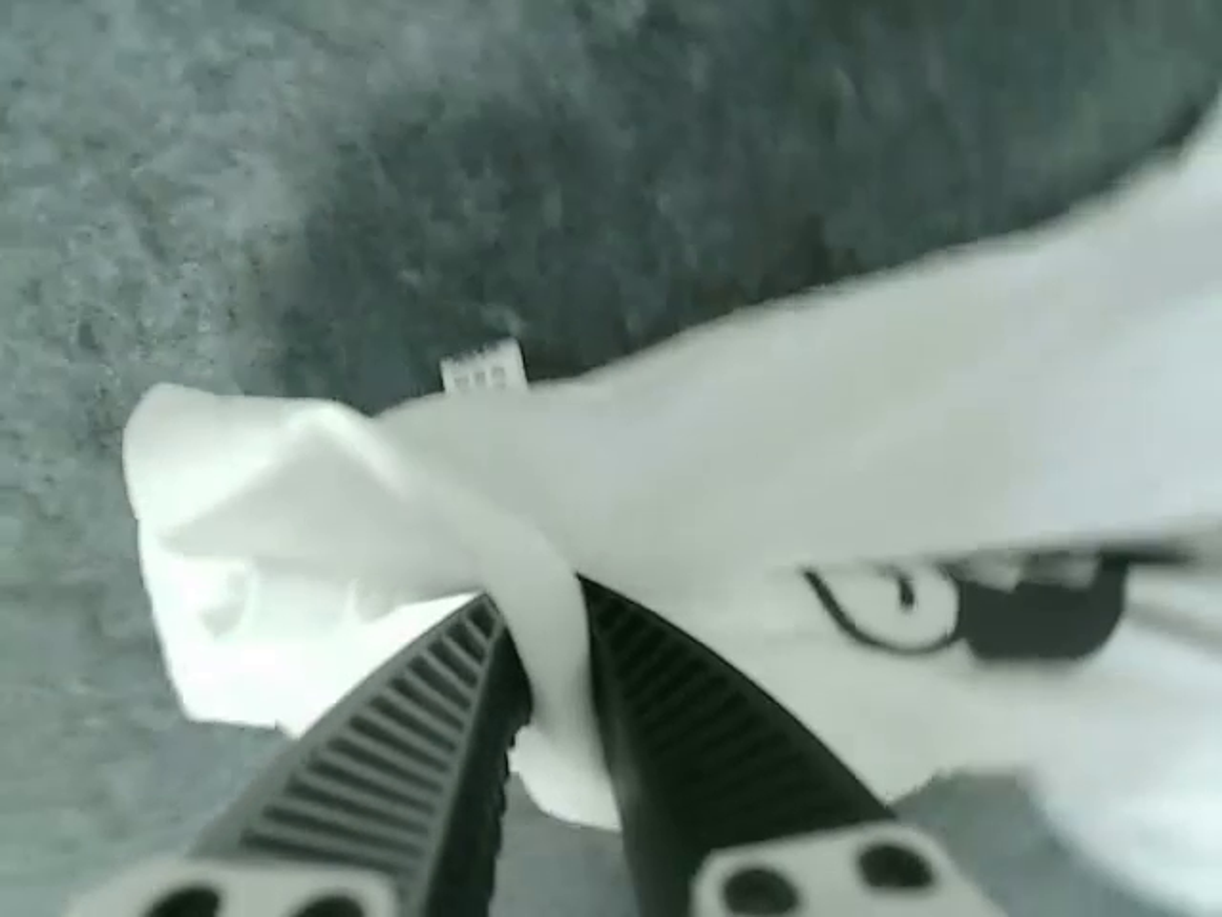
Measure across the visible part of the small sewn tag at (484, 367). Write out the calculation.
True size ≈ 1.6 cm
Endpoints: (441, 375), (522, 362)
Size in pixels = √((522 - 441)² + (375 - 362)²) = 82 px
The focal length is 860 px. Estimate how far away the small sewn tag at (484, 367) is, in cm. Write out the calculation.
Depth = focal length × true size / size in pixels = 860 × 1.6 / 82 = 16.8 cm
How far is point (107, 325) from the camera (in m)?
0.157
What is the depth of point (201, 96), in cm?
14.2
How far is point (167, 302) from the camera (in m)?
0.156
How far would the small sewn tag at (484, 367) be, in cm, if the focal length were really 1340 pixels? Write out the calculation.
Depth = focal length × true size / size in pixels = 1340 × 1.6 / 82 = 26.1 cm
